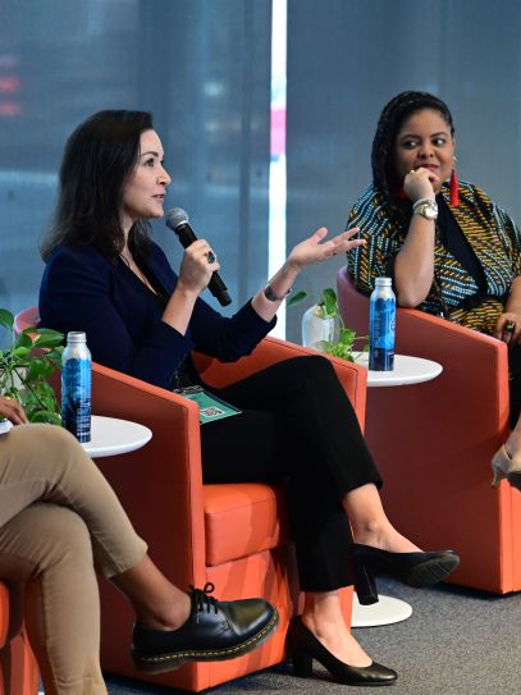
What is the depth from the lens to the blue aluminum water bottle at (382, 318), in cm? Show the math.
Edges: (383, 277), (381, 371)
Physical span parallel to the image plane ≈ 23.3 cm
Span in pixels = sqrt((383 - 381)^2 + (371 - 277)^2) = 94 px
Focal length ≈ 2700 px
Depth = focal length * physical span / span in pixels = 2700 * 23.3 / 94 = 669.3 cm
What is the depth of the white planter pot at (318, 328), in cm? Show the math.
Edges: (319, 305), (319, 351)
Physical span parallel to the image plane ≈ 11.9 cm
Span in pixels = 351 - 305 = 46 px
Depth = focal length * physical span / span in pixels = 2700 * 11.9 / 46 = 698.5 cm
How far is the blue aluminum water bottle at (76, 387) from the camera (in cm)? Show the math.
Edges: (81, 332), (80, 443)
Physical span parallel to the image plane ≈ 21.5 cm
Span in pixels = sqrt((81 - 80)^2 + (443 - 332)^2) = 111 px
Depth = focal length * physical span / span in pixels = 2700 * 21.5 / 111 = 523.0 cm
